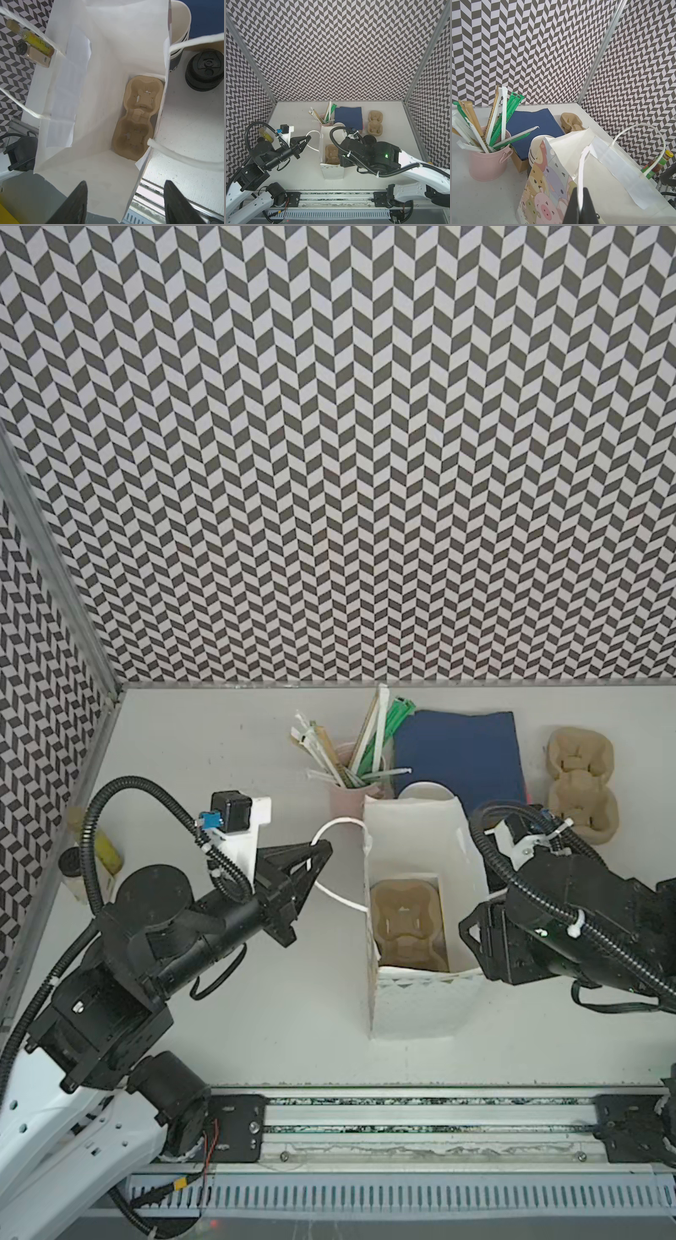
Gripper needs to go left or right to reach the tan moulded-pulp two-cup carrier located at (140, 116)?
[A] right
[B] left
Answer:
[A] right
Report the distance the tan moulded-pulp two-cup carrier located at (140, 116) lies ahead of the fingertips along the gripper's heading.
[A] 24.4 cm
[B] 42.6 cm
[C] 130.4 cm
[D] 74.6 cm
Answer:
[A] 24.4 cm
